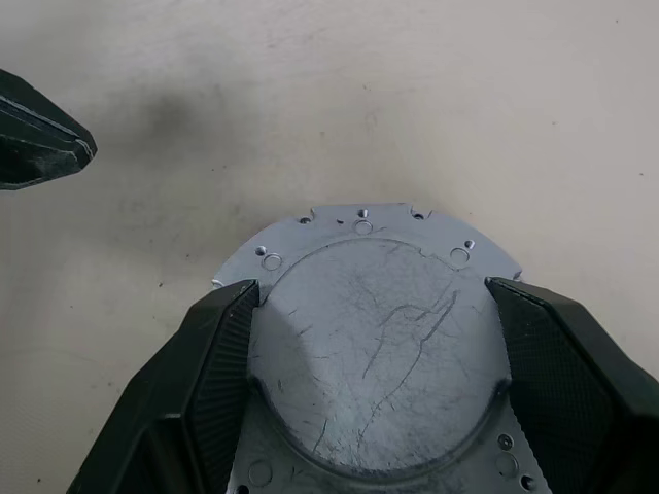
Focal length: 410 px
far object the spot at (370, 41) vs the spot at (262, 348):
spot at (370, 41)
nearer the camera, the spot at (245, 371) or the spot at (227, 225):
spot at (245, 371)
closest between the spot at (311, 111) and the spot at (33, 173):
spot at (33, 173)
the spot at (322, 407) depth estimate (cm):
8.2
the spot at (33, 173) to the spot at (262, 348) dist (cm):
6.9
